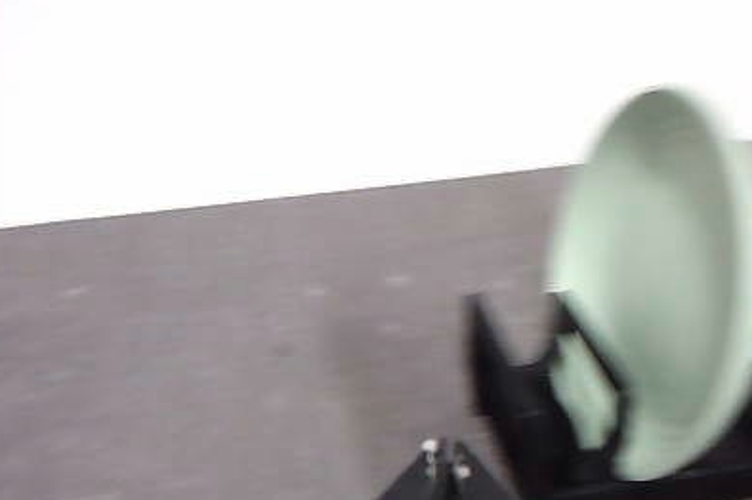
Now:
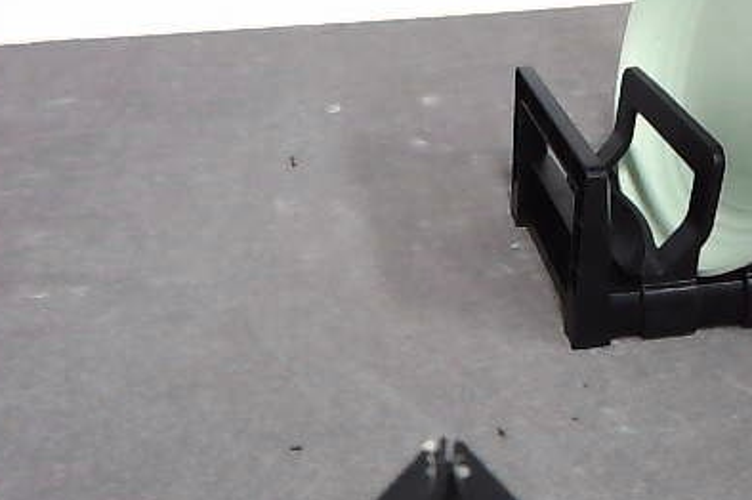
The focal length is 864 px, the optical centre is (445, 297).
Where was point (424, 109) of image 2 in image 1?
[393, 291]
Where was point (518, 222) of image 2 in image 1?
[475, 413]
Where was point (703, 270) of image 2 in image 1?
[623, 475]
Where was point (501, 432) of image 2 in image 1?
out of view
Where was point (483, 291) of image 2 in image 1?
hidden
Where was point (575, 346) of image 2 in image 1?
out of view
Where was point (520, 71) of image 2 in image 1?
[473, 292]
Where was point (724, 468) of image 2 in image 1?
out of view
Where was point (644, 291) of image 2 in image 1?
[579, 492]
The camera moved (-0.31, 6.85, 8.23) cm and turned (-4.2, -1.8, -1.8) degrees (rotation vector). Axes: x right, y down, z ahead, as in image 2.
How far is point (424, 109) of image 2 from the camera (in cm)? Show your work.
Same point in image 1: (393, 291)
Lens distortion: small
Without the rotation = (393, 291) rotated by (4.2, 1.8, 1.8) degrees = (421, 226)
Shift in y = 226 − 109 = 117 px
Pixels from centre = 226 − 297 = -71 px
Depth = (focal length × move down − pixels from centre × move ahead) / shift = (864 × 6.85 − (-71) × 8.23) / 117 = (5918.4 − (-584.33)) / 117 = 6502.73 / 117 = 55.6 cm
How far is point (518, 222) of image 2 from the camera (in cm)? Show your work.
Same point in image 1: (475, 413)
Lens distortion: small
Without the rotation = (475, 413) rotated by (4.2, 1.8, 1.8) degrees = (499, 350)
Shift in y = 350 − 222 = 128 px
Pixels from centre = 350 − 297 = 53 px
Depth = (focal length × move down − pixels from centre × move ahead) / shift = (864 × 6.85 − 53 × 8.23) / 128 = (5918.4 − 436.19) / 128 = 5482.21 / 128 = 42.8 cm
